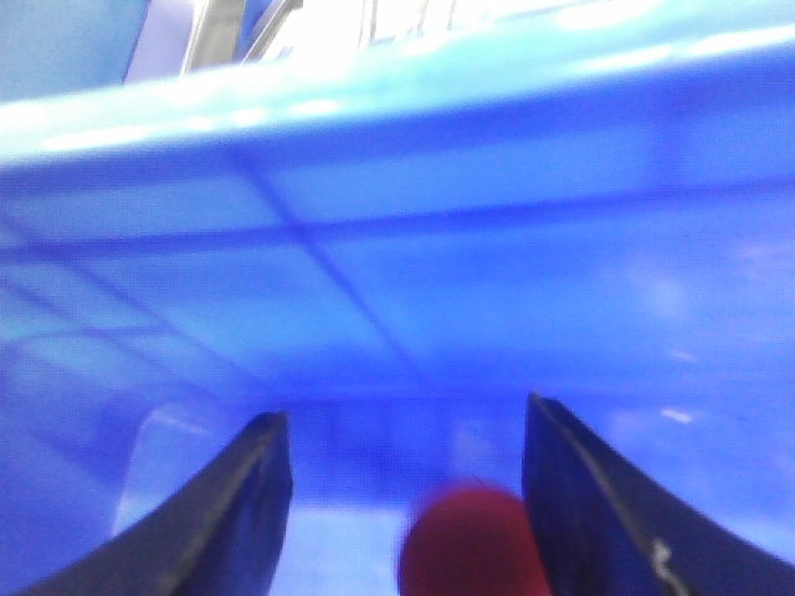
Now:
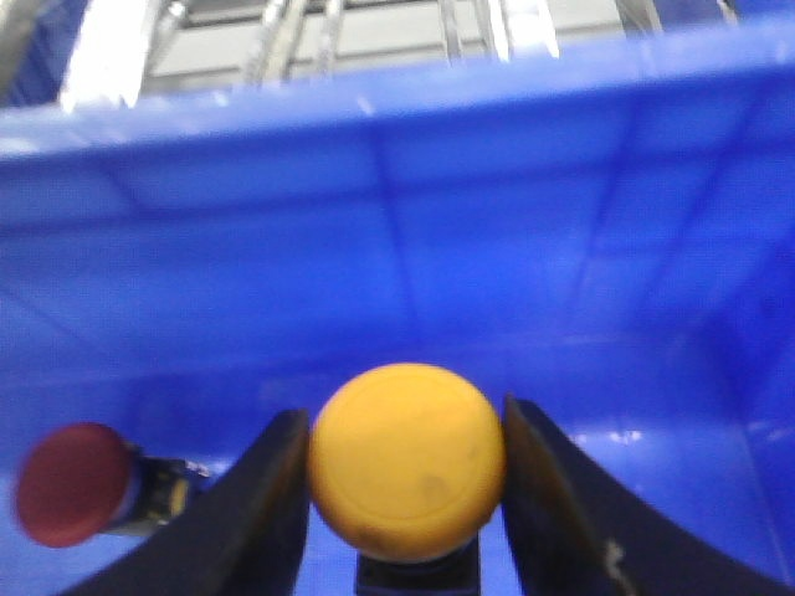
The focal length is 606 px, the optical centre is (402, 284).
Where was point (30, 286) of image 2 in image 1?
[429, 293]
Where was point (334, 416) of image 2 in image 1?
moved
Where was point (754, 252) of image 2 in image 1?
out of view
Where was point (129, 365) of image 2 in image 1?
[462, 384]
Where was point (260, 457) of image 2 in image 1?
on the gripper
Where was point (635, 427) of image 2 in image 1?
out of view
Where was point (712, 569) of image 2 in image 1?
on the gripper
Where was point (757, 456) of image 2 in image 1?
out of view
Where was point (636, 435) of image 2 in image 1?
out of view
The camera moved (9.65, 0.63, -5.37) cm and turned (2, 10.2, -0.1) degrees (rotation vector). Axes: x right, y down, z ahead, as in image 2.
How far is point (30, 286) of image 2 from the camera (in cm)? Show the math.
Match in image 1: (429, 293)
Lens distortion: small
With the camera's turn undone = (429, 293) rotated by (-2, -10.2, 0.1) degrees = (321, 314)
Disparity in x = 321 - 30 = 291 px
Pixels from centre = 321 - 402 = -81 px
Depth = (focal length × move right - pixels from centre × move ahead) / disparity = (606 × 9.65 - (-81) × (-5.37)) / 291 = (5847.9 - 434.97) / 291 = 5412.93 / 291 = 18.6 cm
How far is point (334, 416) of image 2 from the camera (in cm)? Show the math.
Match in image 1: it moved, so can't triangulate
Depth by eye ≈ 10.4 cm
